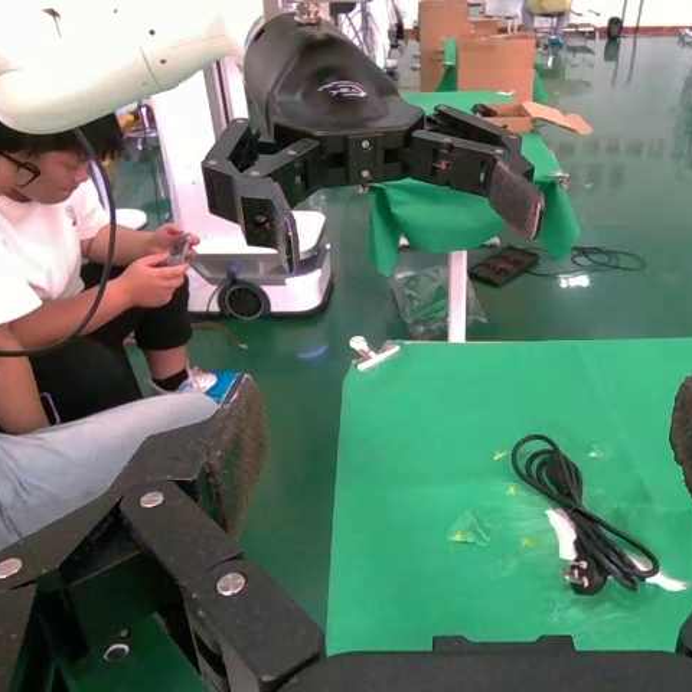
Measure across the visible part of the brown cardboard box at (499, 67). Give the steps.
True size ≈ 31.6 cm
Opposite edges: (459, 67), (534, 67)
Size in the image = 534 − 459 = 75 px
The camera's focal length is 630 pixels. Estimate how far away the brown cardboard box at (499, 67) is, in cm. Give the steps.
Distance from the camera = focal length × true size / size in the image = 630 × 31.6 / 75 = 265.4 cm
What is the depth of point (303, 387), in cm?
216.2
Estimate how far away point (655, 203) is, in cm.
324.6
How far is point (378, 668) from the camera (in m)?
0.070
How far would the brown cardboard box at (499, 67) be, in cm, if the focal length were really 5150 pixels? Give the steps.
Distance from the camera = focal length × true size / size in the image = 5150 × 31.6 / 75 = 2169.9 cm
